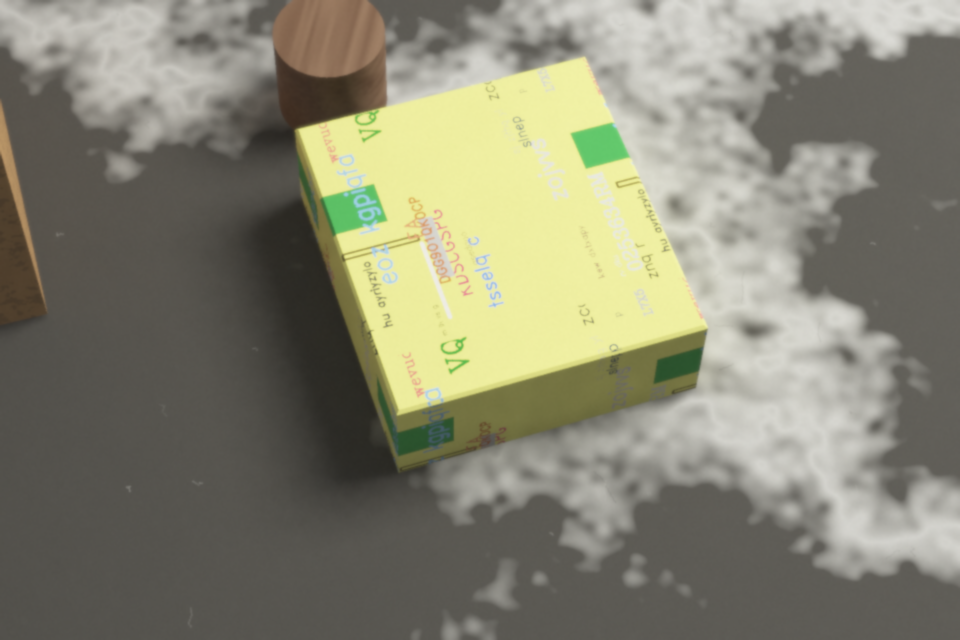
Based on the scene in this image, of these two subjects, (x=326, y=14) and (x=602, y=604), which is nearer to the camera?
(x=602, y=604)

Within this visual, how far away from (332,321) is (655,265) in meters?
0.082

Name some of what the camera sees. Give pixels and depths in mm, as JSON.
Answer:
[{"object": "box", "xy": [497, 262], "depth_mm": 505}]

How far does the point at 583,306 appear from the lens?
1.637 feet

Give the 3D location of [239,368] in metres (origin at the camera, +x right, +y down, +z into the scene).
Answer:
(-0.058, 0.012, 0.522)

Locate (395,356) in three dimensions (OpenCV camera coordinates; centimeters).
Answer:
(-1.9, 0.8, 49.1)

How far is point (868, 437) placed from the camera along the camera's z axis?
20.28 inches

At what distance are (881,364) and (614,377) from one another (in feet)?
0.232

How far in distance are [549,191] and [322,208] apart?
0.055 m

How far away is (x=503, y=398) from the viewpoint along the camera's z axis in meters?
0.493

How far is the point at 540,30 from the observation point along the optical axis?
0.580m

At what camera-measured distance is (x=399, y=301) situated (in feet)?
1.637

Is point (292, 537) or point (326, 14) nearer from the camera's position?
point (292, 537)

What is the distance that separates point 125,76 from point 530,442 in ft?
0.500

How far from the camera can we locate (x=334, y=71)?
53.7cm

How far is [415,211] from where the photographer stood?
51.3cm

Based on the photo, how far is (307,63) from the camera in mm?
538
